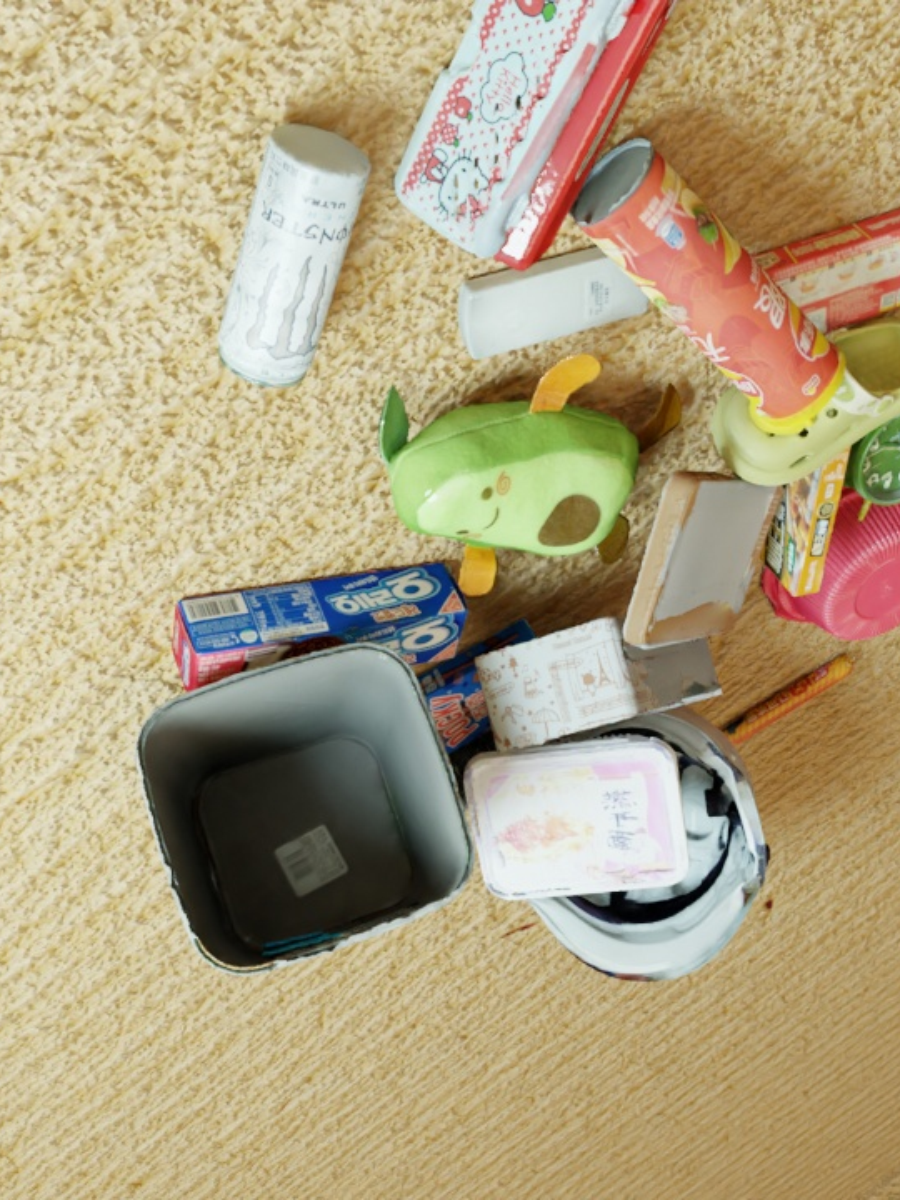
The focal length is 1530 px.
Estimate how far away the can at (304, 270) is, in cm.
89.2
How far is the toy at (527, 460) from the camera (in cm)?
108.7
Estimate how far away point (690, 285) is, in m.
0.974
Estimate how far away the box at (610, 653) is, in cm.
117.4
